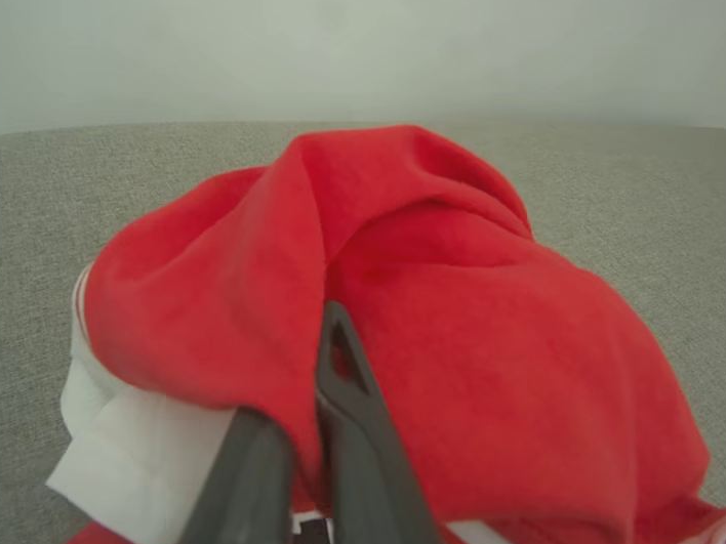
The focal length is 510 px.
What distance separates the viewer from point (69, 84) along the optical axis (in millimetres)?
368

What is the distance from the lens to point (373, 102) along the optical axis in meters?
0.488

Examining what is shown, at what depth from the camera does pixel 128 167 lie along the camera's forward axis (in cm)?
21.8

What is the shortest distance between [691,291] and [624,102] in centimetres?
40.9

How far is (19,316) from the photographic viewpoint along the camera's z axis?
0.529 feet

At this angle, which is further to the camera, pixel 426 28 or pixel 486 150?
pixel 426 28

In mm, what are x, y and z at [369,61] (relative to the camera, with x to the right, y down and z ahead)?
(5, -188, 453)

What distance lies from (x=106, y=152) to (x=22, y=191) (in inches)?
1.59

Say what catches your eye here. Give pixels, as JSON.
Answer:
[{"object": "red garment", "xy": [473, 327]}]

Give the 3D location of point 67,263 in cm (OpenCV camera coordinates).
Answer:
(-11.1, -0.3, 17.7)

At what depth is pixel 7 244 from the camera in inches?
7.12

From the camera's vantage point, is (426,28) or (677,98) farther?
(677,98)

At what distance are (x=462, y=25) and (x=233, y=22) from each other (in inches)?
8.08

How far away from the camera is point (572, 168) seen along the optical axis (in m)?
0.332

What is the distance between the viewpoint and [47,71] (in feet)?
1.168

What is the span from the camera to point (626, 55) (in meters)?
0.549

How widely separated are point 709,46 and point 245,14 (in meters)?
0.528

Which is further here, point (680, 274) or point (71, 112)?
point (71, 112)
